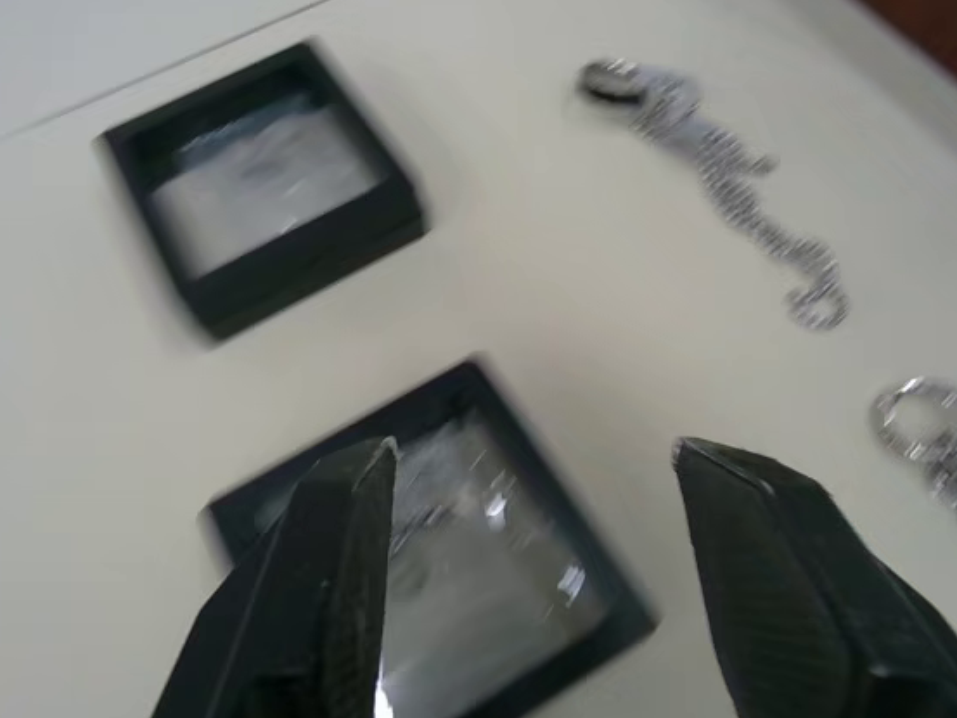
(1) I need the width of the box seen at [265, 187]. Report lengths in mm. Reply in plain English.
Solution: A grasp on the box seen at [265, 187] requires a jaw opening of about 71 millimeters.
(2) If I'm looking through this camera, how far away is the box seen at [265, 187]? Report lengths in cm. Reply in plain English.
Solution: The box seen at [265, 187] appears at a camera distance of 21.7 centimeters.
